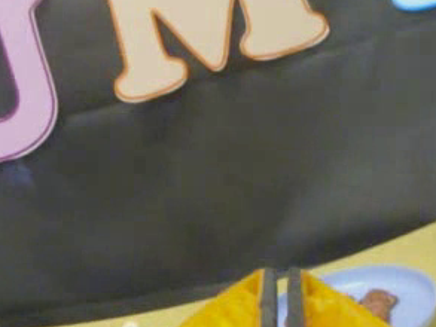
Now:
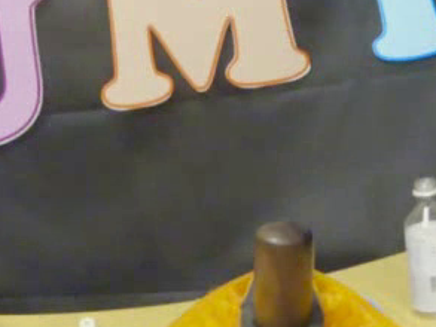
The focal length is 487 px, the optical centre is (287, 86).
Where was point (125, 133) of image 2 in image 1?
[146, 124]
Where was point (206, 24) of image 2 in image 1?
[211, 0]
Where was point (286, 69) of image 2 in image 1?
[303, 34]
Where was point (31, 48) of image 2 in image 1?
[38, 53]
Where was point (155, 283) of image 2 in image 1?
[204, 273]
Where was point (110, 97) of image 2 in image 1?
[124, 90]
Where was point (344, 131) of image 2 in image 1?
[377, 93]
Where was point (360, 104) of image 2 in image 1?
[388, 61]
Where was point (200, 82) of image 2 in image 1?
[214, 61]
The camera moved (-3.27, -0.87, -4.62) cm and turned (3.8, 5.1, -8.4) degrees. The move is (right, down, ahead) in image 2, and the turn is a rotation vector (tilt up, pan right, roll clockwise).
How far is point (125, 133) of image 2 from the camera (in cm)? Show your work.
In image 1: (146, 124)
Lens distortion: too large to triangulate
Estimated depth: about 79.2 cm
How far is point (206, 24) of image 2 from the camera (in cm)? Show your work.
In image 1: (211, 0)
Lens distortion: too large to triangulate
Estimated depth: about 84.7 cm
